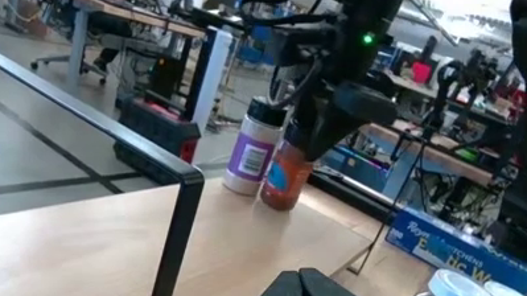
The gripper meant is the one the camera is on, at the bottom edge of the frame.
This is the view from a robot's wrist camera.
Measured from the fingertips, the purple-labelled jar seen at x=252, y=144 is 39 cm away.
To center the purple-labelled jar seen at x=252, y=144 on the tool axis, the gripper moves 1 cm to the left and 4 cm down.
